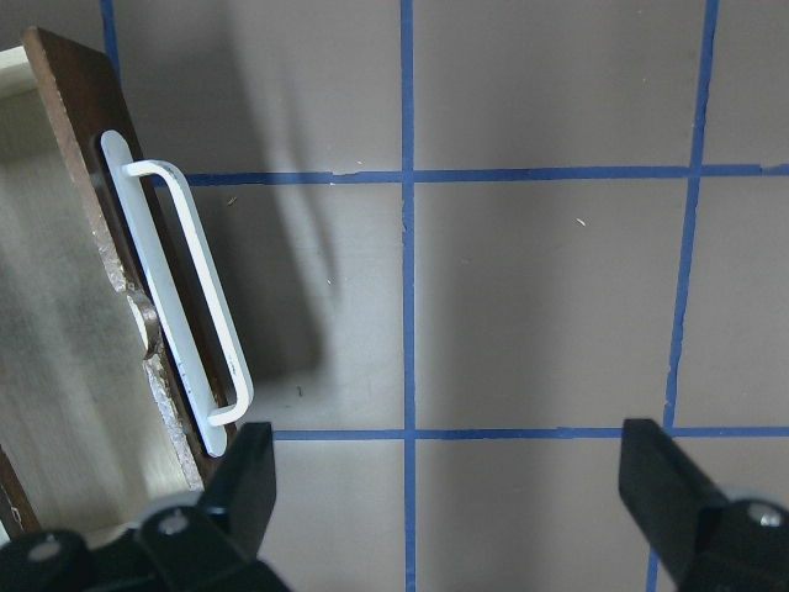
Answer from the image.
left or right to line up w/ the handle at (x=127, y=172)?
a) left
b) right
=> a
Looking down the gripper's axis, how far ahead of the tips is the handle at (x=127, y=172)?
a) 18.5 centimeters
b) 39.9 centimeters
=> a
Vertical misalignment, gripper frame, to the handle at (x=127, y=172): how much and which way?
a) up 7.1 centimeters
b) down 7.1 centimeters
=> a
